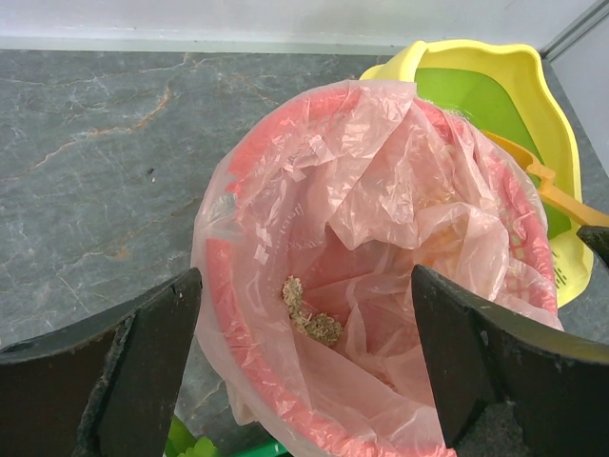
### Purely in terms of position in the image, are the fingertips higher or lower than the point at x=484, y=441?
In the image, the fingertips appear higher than the point at x=484, y=441.

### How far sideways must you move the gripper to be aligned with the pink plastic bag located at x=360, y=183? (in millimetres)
From here, 42 millimetres to the right.

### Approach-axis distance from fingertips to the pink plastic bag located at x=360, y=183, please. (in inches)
Still 5.4 inches.

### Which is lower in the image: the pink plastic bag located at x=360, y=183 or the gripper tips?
The gripper tips are lower in the image.

